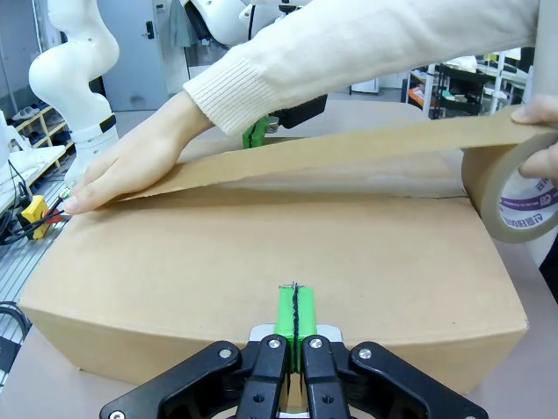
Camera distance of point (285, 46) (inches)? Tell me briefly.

8.8 inches from the camera.

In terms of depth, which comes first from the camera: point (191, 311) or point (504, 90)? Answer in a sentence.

Point (191, 311) is nearer.

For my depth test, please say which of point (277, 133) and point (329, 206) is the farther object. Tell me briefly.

Farther: point (277, 133)

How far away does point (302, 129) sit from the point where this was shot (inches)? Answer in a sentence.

The depth is 24.4 inches.

